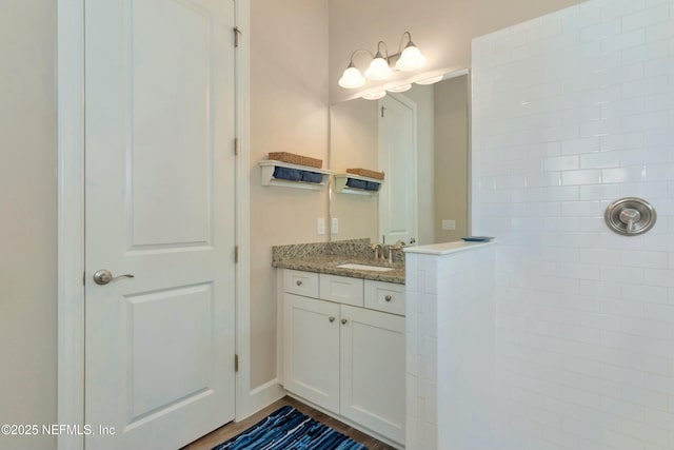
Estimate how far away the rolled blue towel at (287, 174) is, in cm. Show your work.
Endpoints: (273, 172), (302, 176)
Physical size ≈ 18.5 cm
Size in pixels = √((302 - 273)² + (176 - 172)²) = 29 px
Focal length ≈ 320 px
Depth = focal length · physical size / size in pixels = 320 · 18.5 / 29 = 204.1 cm
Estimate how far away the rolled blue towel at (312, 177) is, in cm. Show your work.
Endpoints: (301, 175), (323, 178)
Physical size ≈ 14.9 cm
Size in pixels = √((323 - 301)² + (178 - 175)²) = 22 px
Depth = focal length · physical size / size in pixels = 320 · 14.9 / 22 = 216.7 cm
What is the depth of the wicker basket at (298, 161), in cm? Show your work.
Endpoints: (268, 154), (322, 163)
Physical size ≈ 36.1 cm
Size in pixels = √((322 - 268)² + (163 - 154)²) = 55 px
Depth = focal length · physical size / size in pixels = 320 · 36.1 / 55 = 210.0 cm
